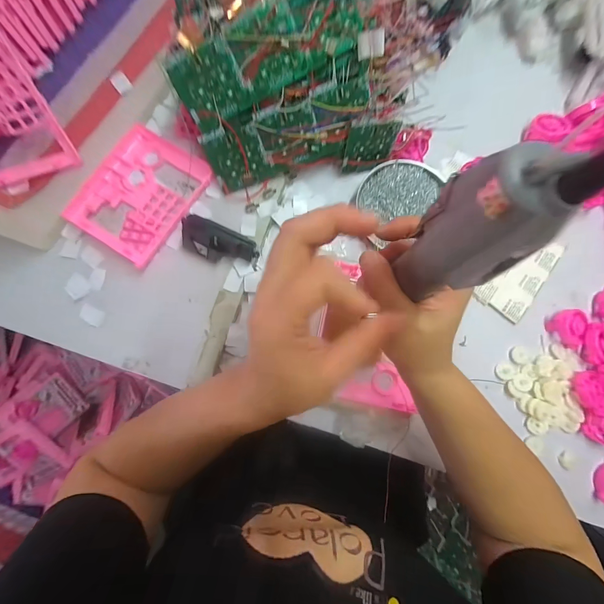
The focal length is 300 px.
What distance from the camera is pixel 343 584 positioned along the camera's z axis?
216 mm

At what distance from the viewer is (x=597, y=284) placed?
433 mm

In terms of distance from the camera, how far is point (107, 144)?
0.403 m

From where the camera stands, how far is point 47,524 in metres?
0.231

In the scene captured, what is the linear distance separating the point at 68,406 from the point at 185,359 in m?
0.610

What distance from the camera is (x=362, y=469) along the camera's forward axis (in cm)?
40.4

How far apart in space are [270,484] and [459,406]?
0.824 ft

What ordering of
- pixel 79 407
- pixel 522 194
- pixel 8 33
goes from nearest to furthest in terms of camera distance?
pixel 522 194
pixel 8 33
pixel 79 407

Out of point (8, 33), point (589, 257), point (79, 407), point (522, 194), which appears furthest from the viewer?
point (79, 407)

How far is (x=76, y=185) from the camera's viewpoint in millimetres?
393

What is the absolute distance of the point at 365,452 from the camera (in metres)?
0.411

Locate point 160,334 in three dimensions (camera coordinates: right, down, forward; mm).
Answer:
(-182, 42, 388)

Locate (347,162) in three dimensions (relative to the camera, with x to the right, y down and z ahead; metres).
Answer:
(0.062, -0.191, 0.411)

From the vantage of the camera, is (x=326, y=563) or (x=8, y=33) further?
(x=8, y=33)

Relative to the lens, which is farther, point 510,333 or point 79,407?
point 79,407

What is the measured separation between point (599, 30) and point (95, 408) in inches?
48.46

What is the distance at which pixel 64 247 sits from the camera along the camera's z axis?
0.401 meters

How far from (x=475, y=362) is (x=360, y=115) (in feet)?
1.167

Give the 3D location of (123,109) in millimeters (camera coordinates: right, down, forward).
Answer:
(-242, -262, 407)

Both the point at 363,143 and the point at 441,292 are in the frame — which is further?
the point at 363,143

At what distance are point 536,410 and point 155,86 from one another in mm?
675

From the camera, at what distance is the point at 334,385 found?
17.9 centimetres

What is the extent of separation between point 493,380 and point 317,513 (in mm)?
289
